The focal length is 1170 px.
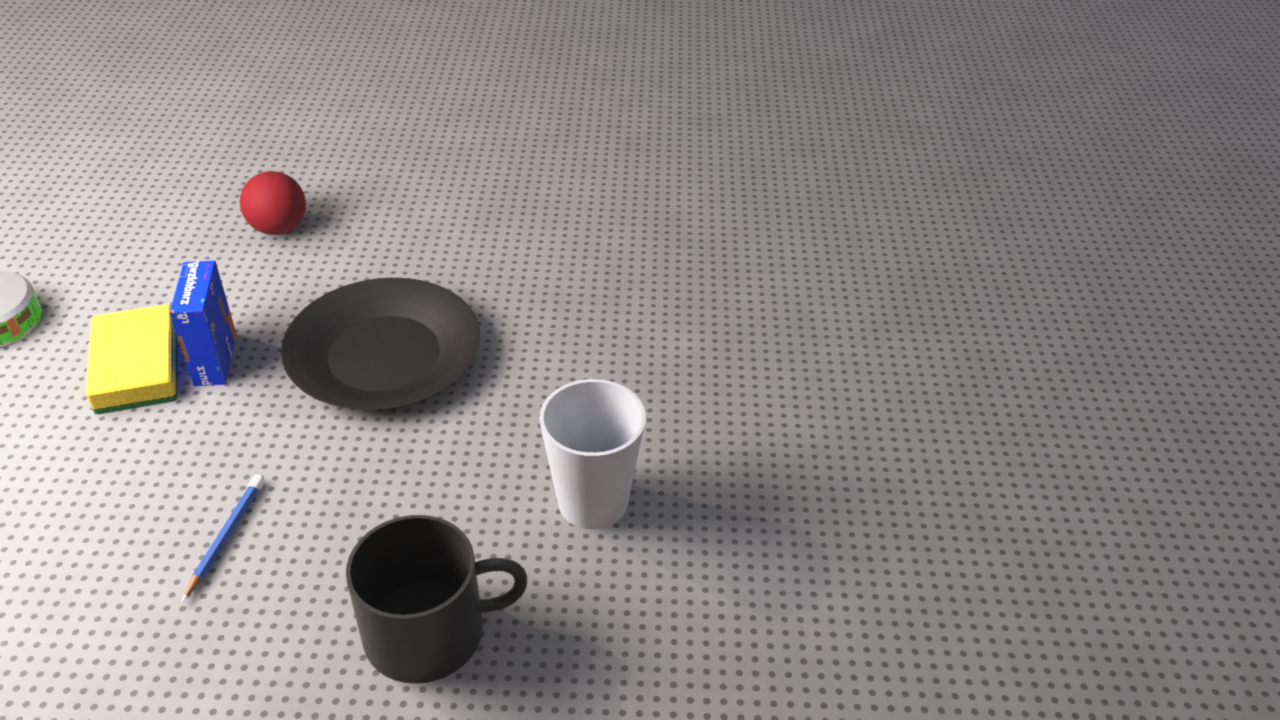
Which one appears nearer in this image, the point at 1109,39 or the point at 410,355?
the point at 410,355

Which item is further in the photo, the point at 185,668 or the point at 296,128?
the point at 296,128

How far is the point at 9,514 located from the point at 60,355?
19.2cm

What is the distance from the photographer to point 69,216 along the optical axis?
1.253 meters

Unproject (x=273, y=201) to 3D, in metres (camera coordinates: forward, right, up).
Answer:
(1.192, -0.375, 0.162)

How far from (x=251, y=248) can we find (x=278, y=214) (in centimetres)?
5.4

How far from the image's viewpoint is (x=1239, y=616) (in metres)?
0.915

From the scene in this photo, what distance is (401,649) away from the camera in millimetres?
824

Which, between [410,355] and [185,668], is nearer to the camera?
[185,668]

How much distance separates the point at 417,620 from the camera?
2.629 ft

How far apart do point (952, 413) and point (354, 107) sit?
812 mm

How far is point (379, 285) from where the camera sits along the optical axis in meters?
1.154

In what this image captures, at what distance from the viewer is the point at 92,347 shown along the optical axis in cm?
106.6

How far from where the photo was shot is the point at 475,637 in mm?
867

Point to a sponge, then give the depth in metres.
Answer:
[132, 360], 1.055 metres

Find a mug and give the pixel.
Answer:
(419, 582)

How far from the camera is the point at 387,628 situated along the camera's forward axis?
2.652 ft

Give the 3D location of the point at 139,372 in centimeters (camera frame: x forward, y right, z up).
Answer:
(104.4, -44.8, -1.1)

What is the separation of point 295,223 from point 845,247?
1.906ft
